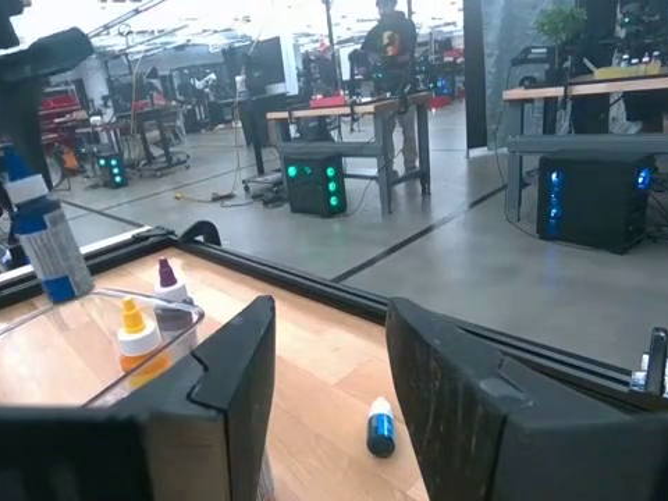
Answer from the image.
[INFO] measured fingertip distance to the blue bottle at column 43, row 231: 28.9cm
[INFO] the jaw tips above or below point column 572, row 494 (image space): above
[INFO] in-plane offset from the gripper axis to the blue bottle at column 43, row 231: left: 18.8cm, down: 4.8cm
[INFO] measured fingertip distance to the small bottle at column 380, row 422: 23.4cm
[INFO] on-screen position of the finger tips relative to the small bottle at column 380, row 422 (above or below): above
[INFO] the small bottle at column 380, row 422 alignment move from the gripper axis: right: 5.6cm, down: 16.8cm
